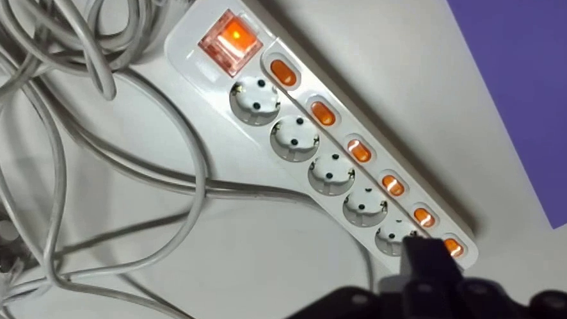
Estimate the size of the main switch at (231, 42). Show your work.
Actual size ≈ 3.5 cm
Opposite edges: (215, 61), (247, 25)
Size in the image = √((247 - 215)² + (61 - 25)²) = 48 px
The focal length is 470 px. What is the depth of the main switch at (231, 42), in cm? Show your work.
Depth = focal length × actual size / size in the image = 470 × 3.5 / 48 = 34.3 cm
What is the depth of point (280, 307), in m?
0.519
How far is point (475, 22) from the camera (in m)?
0.358
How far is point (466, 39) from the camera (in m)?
0.364
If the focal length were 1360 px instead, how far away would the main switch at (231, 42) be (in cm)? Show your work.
Depth = focal length × actual size / size in the image = 1360 × 3.5 / 48 = 99.2 cm
